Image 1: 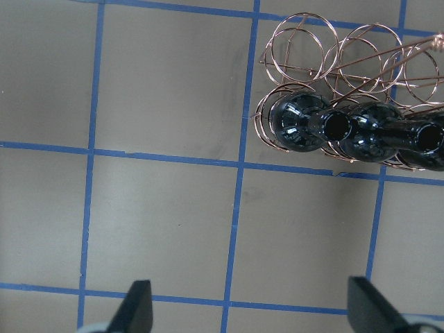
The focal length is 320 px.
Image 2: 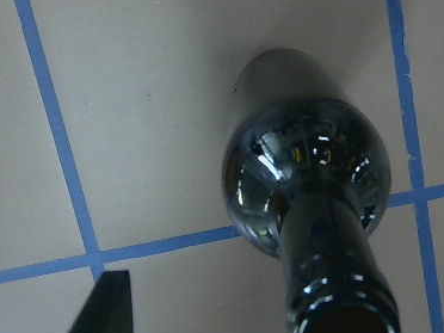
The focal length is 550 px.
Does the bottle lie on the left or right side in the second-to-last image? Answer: right
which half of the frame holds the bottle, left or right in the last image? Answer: right
